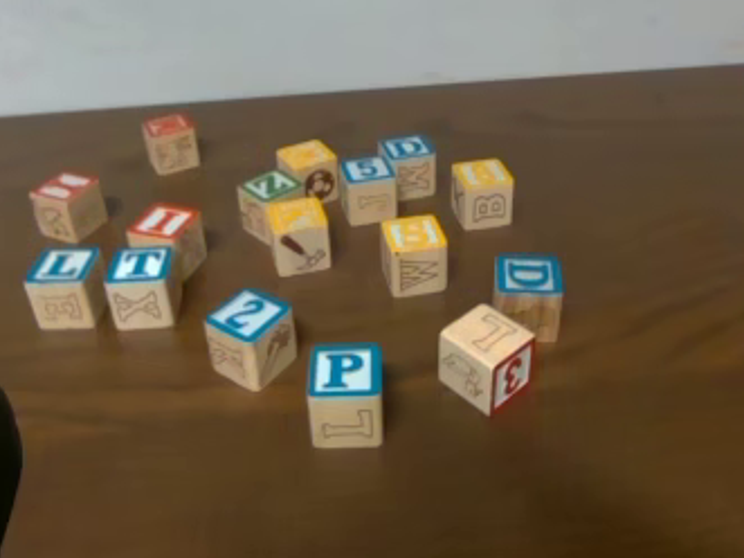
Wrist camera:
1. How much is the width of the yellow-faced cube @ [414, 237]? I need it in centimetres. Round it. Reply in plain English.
For the yellow-faced cube @ [414, 237], the width is 3 cm.
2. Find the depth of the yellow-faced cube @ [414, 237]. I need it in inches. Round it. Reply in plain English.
The depth of the yellow-faced cube @ [414, 237] is 15 in.
